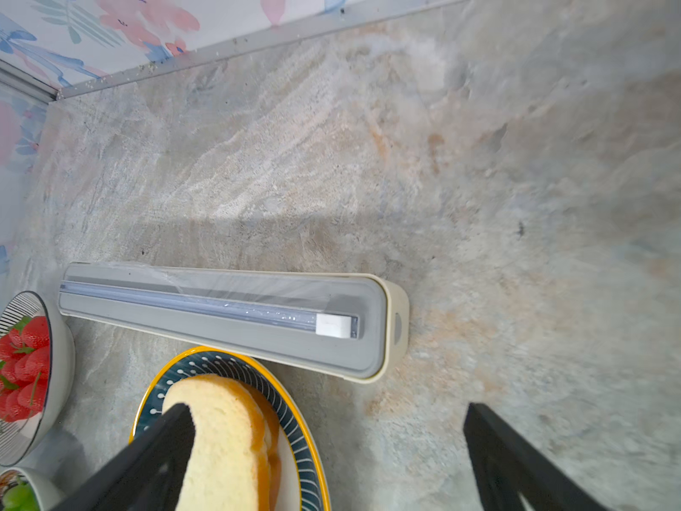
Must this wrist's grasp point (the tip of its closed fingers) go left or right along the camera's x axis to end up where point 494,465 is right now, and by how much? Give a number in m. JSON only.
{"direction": "right", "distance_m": 0.044}

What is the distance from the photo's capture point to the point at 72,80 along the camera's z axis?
0.515m

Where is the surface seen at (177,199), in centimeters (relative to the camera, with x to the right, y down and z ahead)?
(-19.1, -6.1, 33.1)

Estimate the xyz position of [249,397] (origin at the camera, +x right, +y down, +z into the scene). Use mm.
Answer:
(-67, 97, 208)

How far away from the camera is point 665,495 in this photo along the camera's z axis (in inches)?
5.55

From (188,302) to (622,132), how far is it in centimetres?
30.1

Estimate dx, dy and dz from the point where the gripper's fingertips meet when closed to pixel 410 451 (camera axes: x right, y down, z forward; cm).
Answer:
(4.7, 6.9, 9.4)

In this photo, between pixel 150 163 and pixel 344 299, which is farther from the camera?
pixel 150 163

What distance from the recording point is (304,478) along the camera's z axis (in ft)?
0.624

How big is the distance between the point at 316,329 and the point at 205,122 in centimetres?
28.6

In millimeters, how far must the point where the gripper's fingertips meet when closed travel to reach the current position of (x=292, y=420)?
118

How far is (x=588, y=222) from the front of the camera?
0.169 meters

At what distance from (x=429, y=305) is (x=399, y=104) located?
15.0 centimetres

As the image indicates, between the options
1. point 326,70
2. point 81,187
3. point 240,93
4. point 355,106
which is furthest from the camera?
point 81,187

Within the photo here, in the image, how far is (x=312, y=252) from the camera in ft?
0.802

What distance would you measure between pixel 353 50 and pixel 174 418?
28.8 centimetres

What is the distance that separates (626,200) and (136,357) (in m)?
0.445

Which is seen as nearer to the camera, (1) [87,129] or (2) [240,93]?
(2) [240,93]

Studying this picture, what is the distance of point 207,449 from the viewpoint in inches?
8.26

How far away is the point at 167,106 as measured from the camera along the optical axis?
367mm

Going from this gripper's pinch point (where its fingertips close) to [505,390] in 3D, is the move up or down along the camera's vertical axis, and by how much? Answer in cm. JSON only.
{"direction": "down", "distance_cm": 2.4}

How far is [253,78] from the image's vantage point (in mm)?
309

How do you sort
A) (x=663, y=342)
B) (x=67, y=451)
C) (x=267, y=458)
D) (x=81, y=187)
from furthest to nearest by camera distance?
(x=81, y=187) → (x=67, y=451) → (x=267, y=458) → (x=663, y=342)

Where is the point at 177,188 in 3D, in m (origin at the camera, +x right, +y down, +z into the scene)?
(-0.193, -0.073, 0.334)

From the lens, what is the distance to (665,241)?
154 mm

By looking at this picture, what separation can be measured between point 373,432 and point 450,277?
0.114 metres

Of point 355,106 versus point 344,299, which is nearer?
point 344,299
